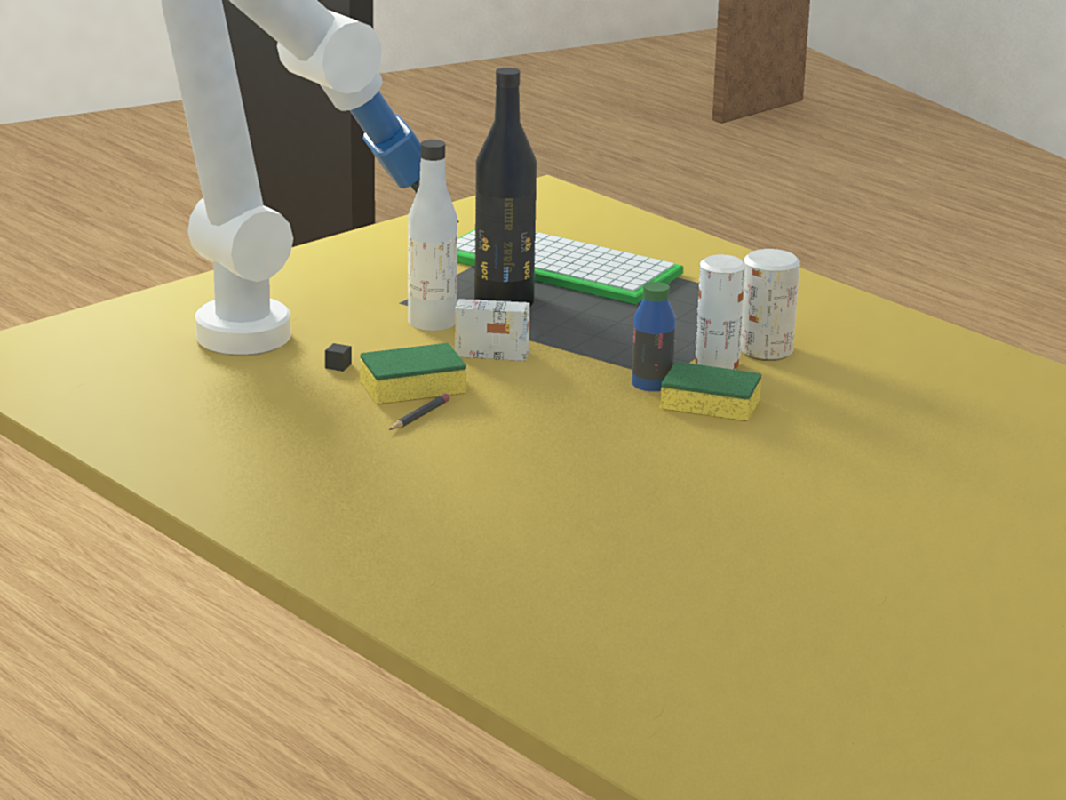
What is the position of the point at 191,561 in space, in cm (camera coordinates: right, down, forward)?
(-57.4, 27.1, 391.8)

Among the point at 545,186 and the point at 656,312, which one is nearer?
the point at 656,312

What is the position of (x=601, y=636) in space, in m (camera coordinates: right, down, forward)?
(0.065, 0.223, 2.200)

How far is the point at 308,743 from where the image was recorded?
3418mm

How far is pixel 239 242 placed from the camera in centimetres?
272.4

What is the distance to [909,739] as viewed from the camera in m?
2.049

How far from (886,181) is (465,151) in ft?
3.483

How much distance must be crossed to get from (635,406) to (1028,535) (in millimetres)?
496

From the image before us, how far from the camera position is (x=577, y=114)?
20.440 feet

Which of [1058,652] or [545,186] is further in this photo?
[545,186]

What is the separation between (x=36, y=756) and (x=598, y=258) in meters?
1.111

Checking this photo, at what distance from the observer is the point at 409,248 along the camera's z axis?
2.844m

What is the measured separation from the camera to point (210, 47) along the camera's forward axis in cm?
262.6

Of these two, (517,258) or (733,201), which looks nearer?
(517,258)

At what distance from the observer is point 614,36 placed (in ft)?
22.554

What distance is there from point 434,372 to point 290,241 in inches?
10.04

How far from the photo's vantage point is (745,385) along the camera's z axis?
2657 millimetres
